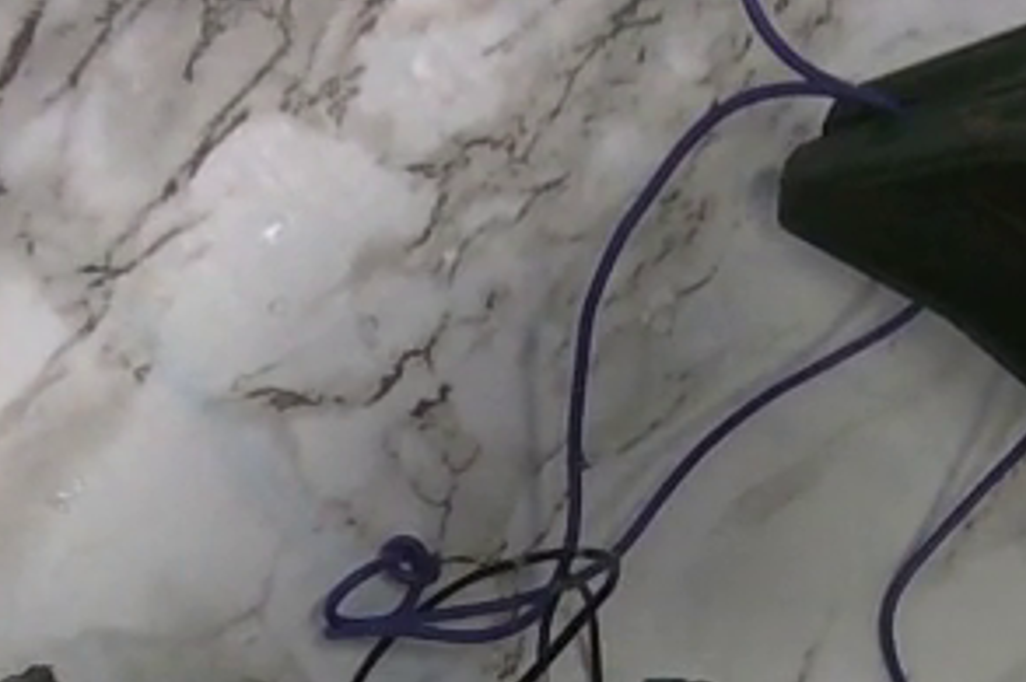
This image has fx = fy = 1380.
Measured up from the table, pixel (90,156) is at 0.000m.
